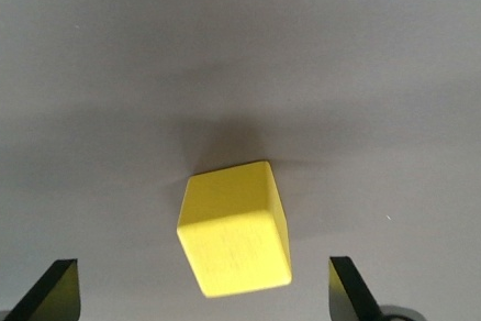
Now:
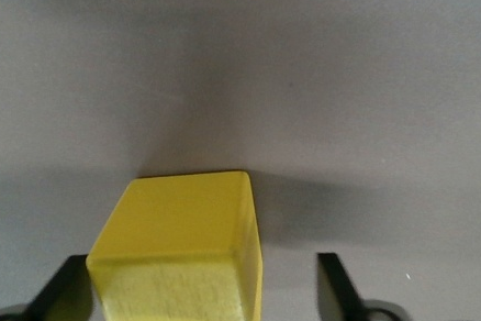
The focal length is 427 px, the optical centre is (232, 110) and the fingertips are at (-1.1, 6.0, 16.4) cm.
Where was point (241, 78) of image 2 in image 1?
[255, 100]
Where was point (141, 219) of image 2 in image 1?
[204, 201]
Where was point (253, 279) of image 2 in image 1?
[282, 229]
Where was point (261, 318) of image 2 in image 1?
[290, 255]
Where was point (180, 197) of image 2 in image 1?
[226, 184]
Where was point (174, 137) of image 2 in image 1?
[214, 145]
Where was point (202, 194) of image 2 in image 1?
[240, 180]
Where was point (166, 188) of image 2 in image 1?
[215, 179]
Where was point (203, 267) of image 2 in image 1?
[250, 224]
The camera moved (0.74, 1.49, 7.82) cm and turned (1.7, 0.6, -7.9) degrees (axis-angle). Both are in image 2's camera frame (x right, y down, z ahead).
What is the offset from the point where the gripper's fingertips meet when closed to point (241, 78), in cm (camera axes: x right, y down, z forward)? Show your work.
In image 1: (255, 100)
Lens distortion: small
Corrected for the turn = (255, 100) rotated by (-1.7, -0.6, 7.9) degrees = (251, 116)
Shift in y = 116 − 78 = 38 px
Pixels from centre = 116 − 110 = 6 px
Depth = (focal length × move down − pixels from centre × move ahead) ÷ shift = (427 × 1.49 − 6 × 7.82) ÷ 38 = (636.23 − 46.92) ÷ 38 = 589.31 ÷ 38 = 15.5 cm
Right of the camera = (x − centre x) × depth ÷ focal length = (241 − 232) × 15.5 ÷ 427 = 0.3 cm
Down from the camera = (y − centre y) × depth ÷ focal length = (78 − 110) × 15.5 ÷ 427 = -1.2 cm
From the fingertips = (right, down, depth) − fingertips = (0.3, -1.2, 15.5) − (-1.1, 6.0, 16.4) = (1.4, -7.2, -0.9) cm
Would closing now pinch that exact spot? no
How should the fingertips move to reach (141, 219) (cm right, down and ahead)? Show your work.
In image 1: (204, 201)
Lens distortion: small
Corrected for the turn = (204, 201) rotated by (-1.7, -0.6, 7.9) degrees = (186, 209)
Shift in x = 186 − 141 = 45 px
Pixels from centre = 186 − 232 = -46 px
Depth = (focal length × move right − pixels from centre × move ahead) ÷ shift = (427 × 0.74 − (-46) × 7.82) ÷ 45 = (315.98 − (-359.72)) ÷ 45 = 675.7 ÷ 45 = 15.0 cm
Right of the camera = (x − centre x) × depth ÷ focal length = (141 − 232) × 15.0 ÷ 427 = -3.2 cm
Down from the camera = (y − centre y) × depth ÷ focal length = (219 − 110) × 15.0 ÷ 427 = 3.8 cm
From the fingertips = (right, down, depth) − fingertips = (-3.2, 3.8, 15.0) − (-1.1, 6.0, 16.4) = (-2.1, -2.2, -1.4) cm
Would closing now pinch that exact spot? no
